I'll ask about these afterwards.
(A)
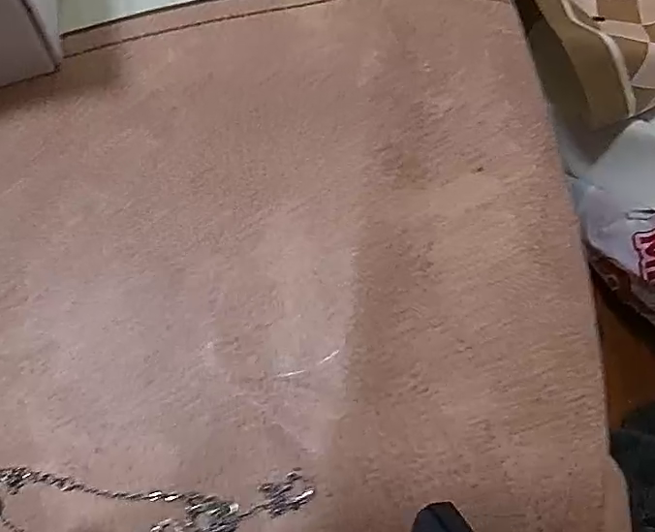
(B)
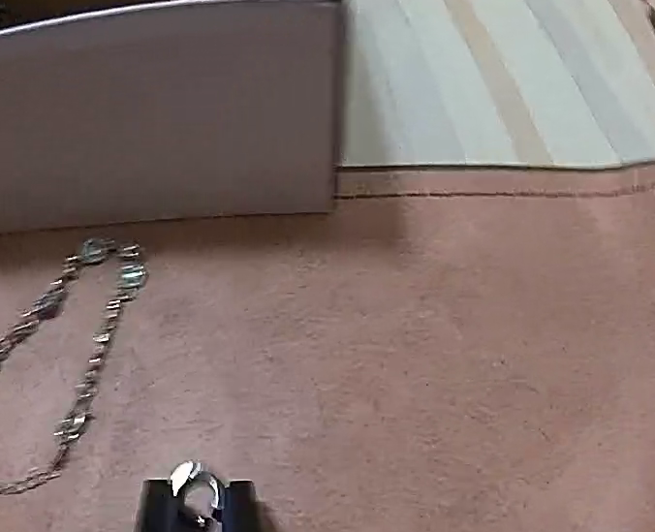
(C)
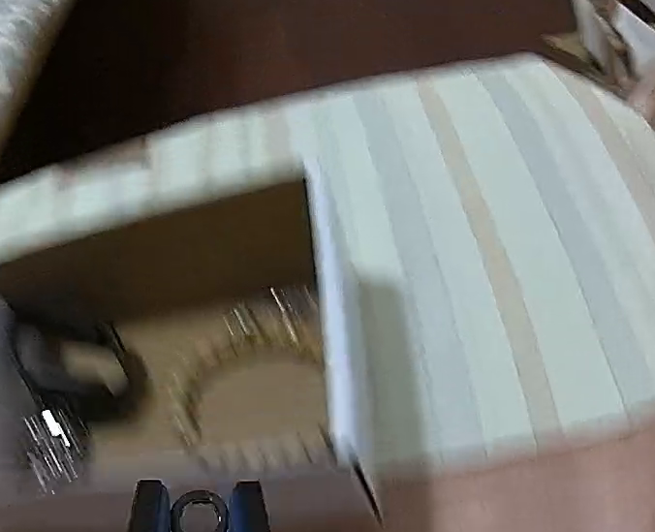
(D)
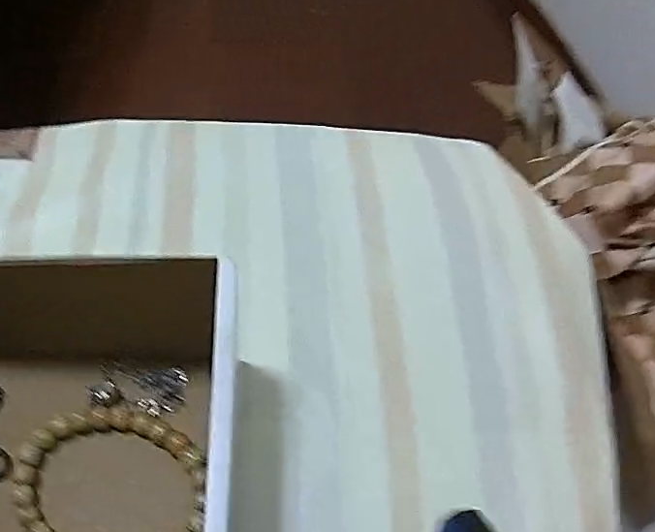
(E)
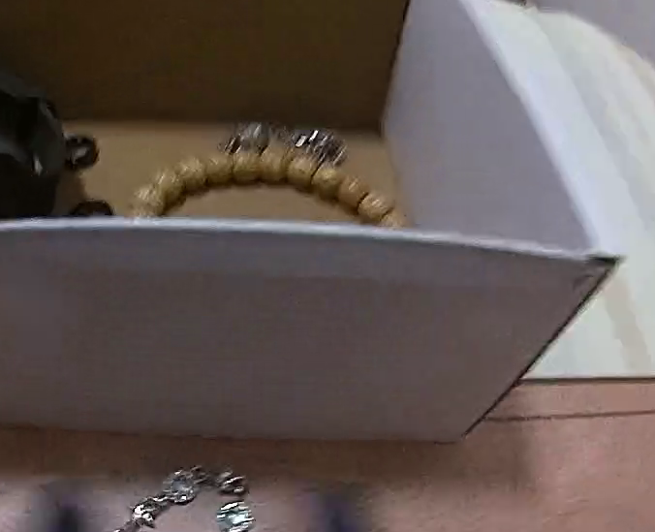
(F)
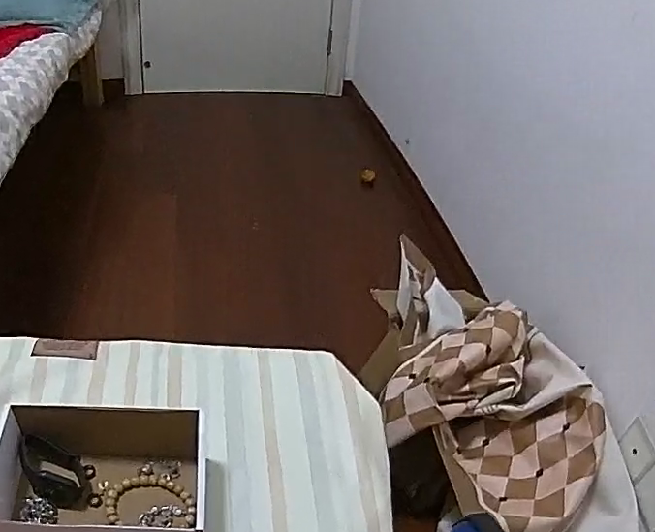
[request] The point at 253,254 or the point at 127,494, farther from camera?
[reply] That's the point at 253,254.
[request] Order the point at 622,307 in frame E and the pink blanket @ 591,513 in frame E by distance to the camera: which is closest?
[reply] The pink blanket @ 591,513 in frame E is in front.
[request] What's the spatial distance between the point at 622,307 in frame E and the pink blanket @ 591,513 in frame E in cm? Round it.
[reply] 7cm
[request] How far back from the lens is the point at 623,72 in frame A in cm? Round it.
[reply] The depth is 49cm.
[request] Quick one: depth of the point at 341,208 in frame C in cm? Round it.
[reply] It's 31cm away.
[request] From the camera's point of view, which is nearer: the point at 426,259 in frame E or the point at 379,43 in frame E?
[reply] The point at 426,259 in frame E is in front.
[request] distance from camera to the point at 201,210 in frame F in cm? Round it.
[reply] Approximately 171cm.
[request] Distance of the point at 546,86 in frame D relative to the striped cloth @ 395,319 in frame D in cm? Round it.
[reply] About 63cm apart.
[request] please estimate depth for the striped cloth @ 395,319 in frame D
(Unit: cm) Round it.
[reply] 27cm or so.
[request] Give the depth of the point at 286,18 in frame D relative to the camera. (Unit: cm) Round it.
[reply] Looks like 124cm.
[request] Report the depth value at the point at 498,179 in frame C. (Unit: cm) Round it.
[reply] Somewhere near 30cm.
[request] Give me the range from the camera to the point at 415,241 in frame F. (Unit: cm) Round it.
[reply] I'd estimate 172cm.
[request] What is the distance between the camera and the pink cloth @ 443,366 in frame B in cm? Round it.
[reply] Roughly 15cm from the viewpoint.
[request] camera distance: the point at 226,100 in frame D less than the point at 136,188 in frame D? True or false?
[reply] False.
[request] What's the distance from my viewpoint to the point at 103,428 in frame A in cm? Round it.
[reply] 14cm from the camera.
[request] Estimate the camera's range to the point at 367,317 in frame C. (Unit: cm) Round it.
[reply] I'd estimate 27cm.
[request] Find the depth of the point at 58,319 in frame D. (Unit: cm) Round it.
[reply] About 21cm from the camera.
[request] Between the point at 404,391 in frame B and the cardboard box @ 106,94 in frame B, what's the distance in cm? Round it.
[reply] They're about 10cm apart.
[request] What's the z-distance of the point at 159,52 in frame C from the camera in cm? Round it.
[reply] 145cm from the camera.
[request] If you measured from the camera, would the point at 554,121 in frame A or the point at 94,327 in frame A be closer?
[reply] The point at 94,327 in frame A, it seems.
